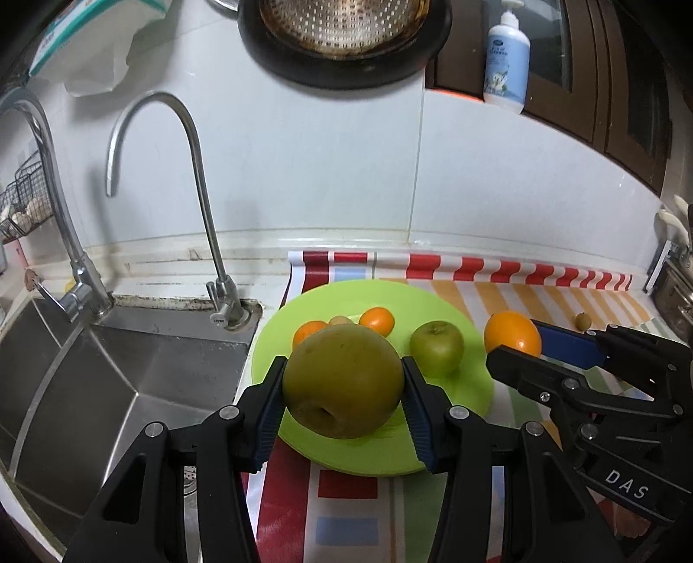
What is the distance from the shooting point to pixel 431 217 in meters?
0.330

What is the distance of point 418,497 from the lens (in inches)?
5.71

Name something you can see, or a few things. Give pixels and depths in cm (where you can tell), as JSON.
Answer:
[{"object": "perforated strainer", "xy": [341, 30]}, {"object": "green apple", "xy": [436, 348], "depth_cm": 20.7}, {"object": "large yellow-green pear", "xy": [341, 381], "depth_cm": 8.8}, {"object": "lime-green plate", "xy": [471, 389], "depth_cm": 20.6}, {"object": "steel sink", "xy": [87, 381]}]

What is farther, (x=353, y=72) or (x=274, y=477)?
(x=353, y=72)

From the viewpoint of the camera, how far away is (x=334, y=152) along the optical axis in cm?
28.0

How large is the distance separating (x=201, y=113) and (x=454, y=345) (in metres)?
0.380

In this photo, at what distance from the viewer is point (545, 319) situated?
29.4 centimetres

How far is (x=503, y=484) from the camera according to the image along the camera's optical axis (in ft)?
0.468

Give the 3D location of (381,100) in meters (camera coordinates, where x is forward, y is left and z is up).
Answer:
(0.239, -0.042, 0.218)

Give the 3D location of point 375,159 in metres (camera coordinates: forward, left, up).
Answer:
(0.285, -0.037, 0.160)

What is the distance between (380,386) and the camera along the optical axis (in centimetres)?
9.1

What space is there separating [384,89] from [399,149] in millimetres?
76

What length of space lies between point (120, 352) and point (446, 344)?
1.301 feet

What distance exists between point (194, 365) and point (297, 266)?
0.186 meters

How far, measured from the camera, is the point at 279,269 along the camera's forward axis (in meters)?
0.360

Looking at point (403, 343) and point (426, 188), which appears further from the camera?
point (426, 188)

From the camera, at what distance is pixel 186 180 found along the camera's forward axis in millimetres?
293

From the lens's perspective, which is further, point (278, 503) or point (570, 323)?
point (570, 323)
